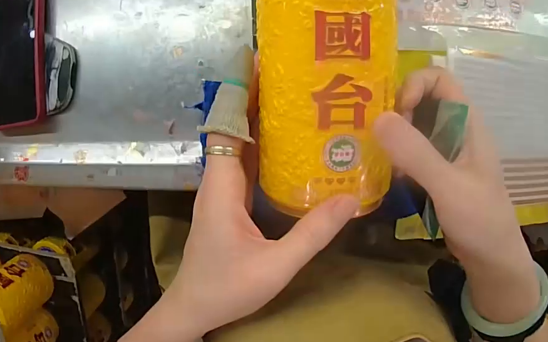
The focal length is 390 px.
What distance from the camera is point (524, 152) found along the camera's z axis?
12.35 inches

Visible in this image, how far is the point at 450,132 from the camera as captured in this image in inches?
8.20

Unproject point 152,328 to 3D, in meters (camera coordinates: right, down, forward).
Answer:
(-0.080, 0.108, 0.236)

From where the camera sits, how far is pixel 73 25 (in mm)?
318

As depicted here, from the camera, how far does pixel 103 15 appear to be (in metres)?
0.317

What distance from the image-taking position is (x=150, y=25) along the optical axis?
12.53 inches

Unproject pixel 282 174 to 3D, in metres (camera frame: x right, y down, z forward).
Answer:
(0.005, 0.002, 0.226)

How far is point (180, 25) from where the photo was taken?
320 mm

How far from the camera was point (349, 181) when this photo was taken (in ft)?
0.707

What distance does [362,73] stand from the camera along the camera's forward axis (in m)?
0.196

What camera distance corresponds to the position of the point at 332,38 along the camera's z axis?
0.189m
